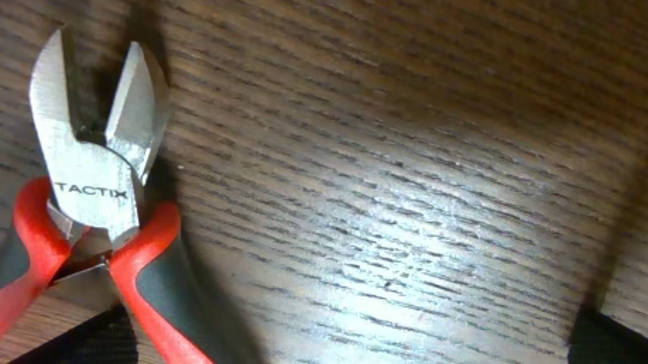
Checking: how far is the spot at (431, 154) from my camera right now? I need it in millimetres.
74 mm
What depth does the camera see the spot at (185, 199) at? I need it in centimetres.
8.2 cm
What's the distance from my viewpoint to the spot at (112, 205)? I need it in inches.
2.8 in
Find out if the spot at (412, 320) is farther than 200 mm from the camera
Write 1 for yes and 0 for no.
0
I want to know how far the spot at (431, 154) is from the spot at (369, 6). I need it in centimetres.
2.6 cm
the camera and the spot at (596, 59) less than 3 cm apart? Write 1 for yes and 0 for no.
0
